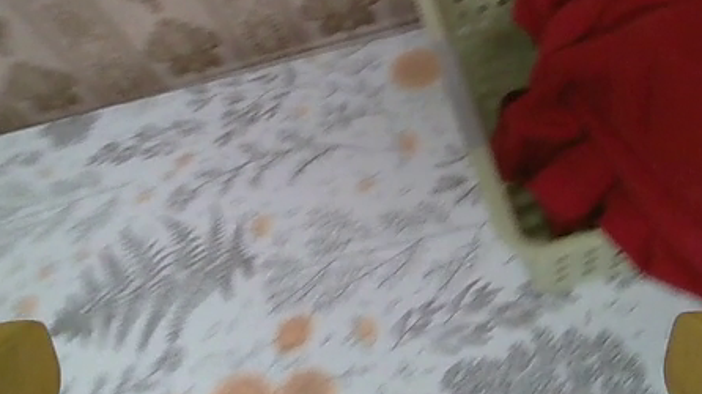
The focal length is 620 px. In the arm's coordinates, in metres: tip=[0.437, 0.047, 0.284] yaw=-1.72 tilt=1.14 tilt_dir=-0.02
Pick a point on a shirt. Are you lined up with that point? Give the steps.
Shirt: at (665, 82)
Spot straight below the gripper: below the image
Error right in the image ≈ 0.097 m
Error up in the image ≈ 0.136 m
Image right, in the arm's axes = (cos(yaw), sin(yaw)) = (cos(-1.72), sin(-1.72)) = (-0.149, -0.989)
Image up, in the arm's axes = (-sin(yaw), cos(yaw)) = (0.989, -0.149)
Move = error right × image right + error up × image up = 0.097 × (-0.149, -0.989) + 0.136 × (0.989, -0.149) = (0.120, -0.116) m
Target = tip + move = (0.437, 0.047) + (0.120, -0.116) = (0.557, -0.069) m
Distance to move = √(0.120² + (-0.116)²) = 0.167 m
Lined up (within 0.02 m)? 0.167 ≥ 0.02, so no
